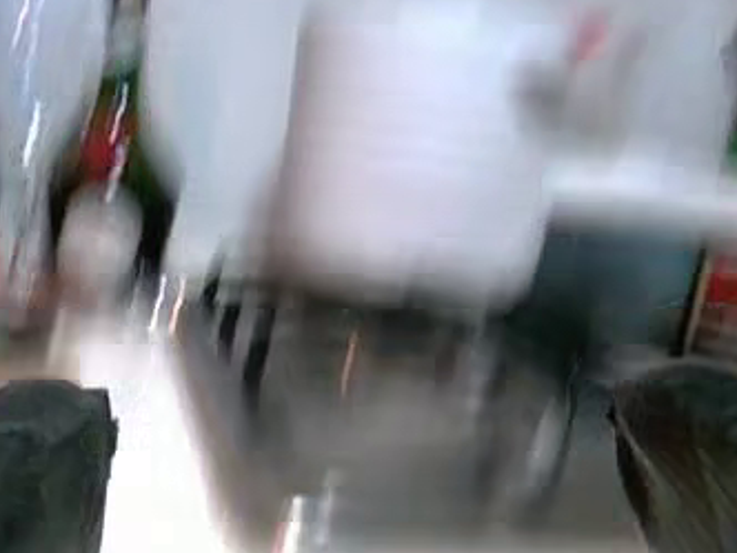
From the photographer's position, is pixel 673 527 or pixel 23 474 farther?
pixel 673 527

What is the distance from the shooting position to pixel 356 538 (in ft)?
0.920

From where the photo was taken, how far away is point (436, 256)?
57.4 cm

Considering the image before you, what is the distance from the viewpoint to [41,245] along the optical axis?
2.045 ft

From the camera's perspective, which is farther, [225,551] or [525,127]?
[525,127]

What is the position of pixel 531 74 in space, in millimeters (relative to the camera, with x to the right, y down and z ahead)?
(98, -122, 567)

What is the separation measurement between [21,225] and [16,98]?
88mm

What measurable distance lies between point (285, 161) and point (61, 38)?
0.618 ft

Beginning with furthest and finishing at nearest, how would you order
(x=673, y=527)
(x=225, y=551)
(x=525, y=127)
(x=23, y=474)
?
(x=525, y=127)
(x=225, y=551)
(x=673, y=527)
(x=23, y=474)

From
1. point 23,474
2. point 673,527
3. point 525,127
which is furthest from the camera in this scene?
point 525,127

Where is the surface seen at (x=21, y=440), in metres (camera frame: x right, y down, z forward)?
(-0.029, 0.014, 0.073)

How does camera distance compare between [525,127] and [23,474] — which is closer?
[23,474]

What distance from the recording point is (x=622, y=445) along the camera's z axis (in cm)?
10.1

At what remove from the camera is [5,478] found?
68 mm

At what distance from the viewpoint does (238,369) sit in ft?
1.518

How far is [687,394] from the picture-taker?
88 millimetres

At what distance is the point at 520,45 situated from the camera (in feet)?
1.850

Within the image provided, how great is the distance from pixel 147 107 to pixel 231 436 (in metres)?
0.415

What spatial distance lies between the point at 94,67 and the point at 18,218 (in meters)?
0.120

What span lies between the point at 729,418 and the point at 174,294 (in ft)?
2.134

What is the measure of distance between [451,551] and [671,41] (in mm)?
712

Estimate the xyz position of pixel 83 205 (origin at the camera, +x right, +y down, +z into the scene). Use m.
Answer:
(-0.200, -0.050, 0.621)

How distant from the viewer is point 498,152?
1.877 ft
